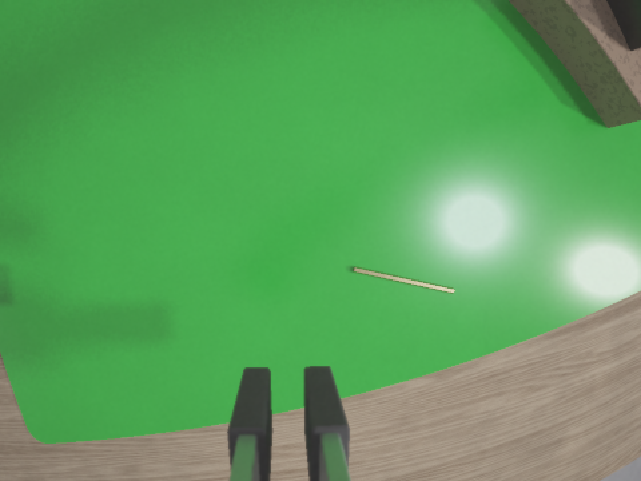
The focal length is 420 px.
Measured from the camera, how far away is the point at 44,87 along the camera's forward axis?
20.7cm

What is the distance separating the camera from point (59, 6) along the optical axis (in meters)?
0.205

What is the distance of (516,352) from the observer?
0.845 feet

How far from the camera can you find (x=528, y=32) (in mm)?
248

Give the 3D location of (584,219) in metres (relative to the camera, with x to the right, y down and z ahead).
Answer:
(0.189, -0.015, 0.259)

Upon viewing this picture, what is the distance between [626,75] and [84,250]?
362 mm

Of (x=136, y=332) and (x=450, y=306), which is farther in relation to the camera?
(x=450, y=306)

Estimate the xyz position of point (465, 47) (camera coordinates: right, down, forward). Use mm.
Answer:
(96, -124, 242)

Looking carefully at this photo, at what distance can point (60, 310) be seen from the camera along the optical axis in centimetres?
21.5

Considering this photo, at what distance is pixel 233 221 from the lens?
8.95 inches

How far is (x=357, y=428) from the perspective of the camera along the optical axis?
0.245m

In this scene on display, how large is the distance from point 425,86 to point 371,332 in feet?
0.496

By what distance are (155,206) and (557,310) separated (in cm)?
27.0

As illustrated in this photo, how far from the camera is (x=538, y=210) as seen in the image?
0.253 m

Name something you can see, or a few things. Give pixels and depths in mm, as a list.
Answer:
- box (602, 56): 215 mm

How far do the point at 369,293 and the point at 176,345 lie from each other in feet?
0.378
